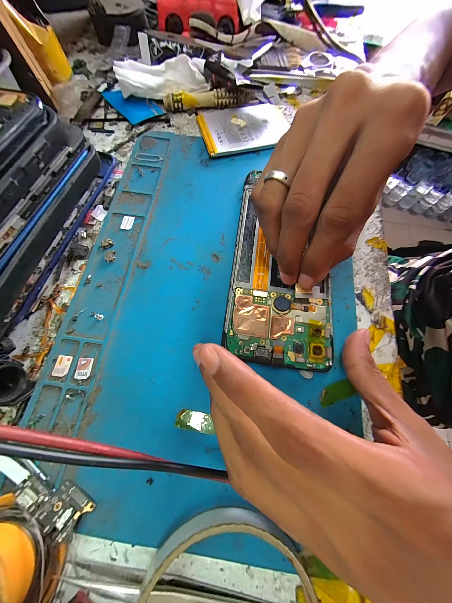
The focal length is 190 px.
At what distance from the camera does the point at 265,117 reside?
0.194m

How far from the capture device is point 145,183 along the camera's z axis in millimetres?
171

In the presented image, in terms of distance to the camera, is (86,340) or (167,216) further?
(167,216)

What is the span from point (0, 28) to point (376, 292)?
340 mm

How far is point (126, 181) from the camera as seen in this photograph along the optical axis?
0.555 feet

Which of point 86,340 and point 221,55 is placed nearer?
point 86,340

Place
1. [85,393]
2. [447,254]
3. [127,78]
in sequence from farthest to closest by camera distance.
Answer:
[447,254], [127,78], [85,393]

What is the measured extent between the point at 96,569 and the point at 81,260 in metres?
0.176

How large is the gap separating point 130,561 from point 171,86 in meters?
0.363

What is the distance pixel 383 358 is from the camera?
0.130 metres

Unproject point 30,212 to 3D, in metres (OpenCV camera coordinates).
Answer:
(-0.112, -0.051, 0.111)

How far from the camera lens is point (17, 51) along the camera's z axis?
15.3 cm

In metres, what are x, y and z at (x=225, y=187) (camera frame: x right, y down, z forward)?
(0.000, -0.101, 0.172)

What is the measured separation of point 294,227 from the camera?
0.102 meters

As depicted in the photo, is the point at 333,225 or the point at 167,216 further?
the point at 167,216

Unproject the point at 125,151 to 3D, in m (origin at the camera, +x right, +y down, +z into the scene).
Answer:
(-0.095, -0.142, 0.183)

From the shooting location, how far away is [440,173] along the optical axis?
3.429 ft

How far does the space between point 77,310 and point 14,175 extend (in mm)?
79

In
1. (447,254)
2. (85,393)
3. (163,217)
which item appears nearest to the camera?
(85,393)

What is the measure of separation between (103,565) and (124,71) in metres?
0.362

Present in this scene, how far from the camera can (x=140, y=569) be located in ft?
0.311

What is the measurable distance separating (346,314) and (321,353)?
0.038m

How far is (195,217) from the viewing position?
16.2cm
